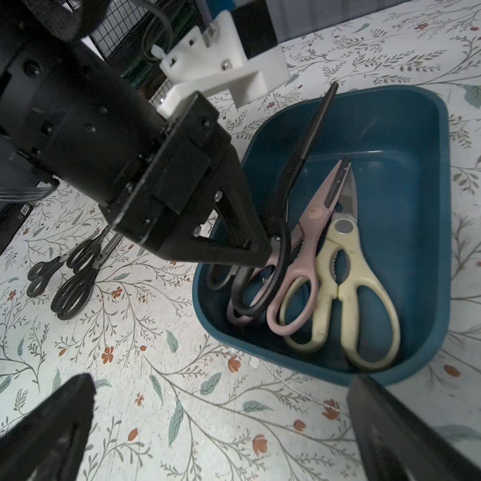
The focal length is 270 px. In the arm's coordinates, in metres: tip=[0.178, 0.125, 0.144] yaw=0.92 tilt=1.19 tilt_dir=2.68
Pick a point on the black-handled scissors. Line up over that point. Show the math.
Black-handled scissors: pixel (71, 298)
Where the gripper would land: (307, 432)
Gap right in the picture: about -0.295 m
Gap up in the picture: about 0.153 m
Picture right, in the arm's axes = (cos(yaw), sin(yaw)) = (cos(0.92), sin(0.92)) = (0.606, 0.796)
Picture up, in the arm's axes = (-sin(yaw), cos(yaw)) = (-0.796, 0.606)
Move = gap right * picture right + gap up * picture up = -0.295 * (0.606, 0.796) + 0.153 * (-0.796, 0.606) = (-0.301, -0.142) m
New position = tip + move = (0.178, 0.125) + (-0.301, -0.142) = (-0.123, -0.017) m
Distance to move = sqrt((-0.301)^2 + (-0.142)^2) = 0.333 m
Lined up before the move (within 0.02 m)? 0.333 >= 0.02, so no
